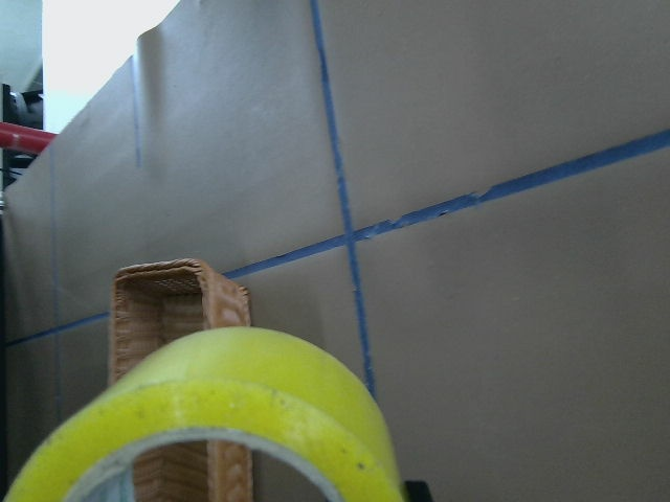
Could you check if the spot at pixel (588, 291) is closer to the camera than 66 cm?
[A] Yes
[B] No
A
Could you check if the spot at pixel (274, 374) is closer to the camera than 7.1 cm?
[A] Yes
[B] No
B
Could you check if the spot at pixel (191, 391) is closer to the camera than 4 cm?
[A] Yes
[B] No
B
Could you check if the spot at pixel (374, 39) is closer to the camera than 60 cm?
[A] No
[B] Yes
B
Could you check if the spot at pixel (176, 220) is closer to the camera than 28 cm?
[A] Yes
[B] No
B
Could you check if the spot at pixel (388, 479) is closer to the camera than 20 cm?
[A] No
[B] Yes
B
